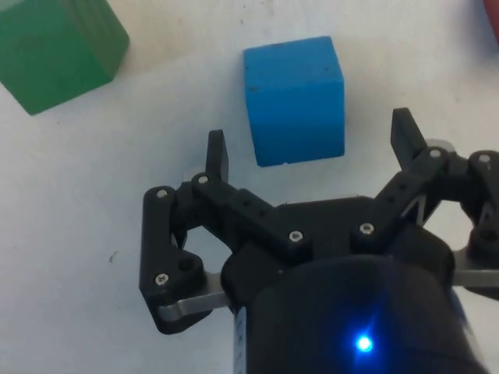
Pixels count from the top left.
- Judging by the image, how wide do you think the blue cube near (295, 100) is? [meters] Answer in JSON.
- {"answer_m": 0.049}
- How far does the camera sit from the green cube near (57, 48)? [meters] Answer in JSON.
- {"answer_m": 0.217}
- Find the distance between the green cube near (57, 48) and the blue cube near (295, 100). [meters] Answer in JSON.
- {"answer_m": 0.114}
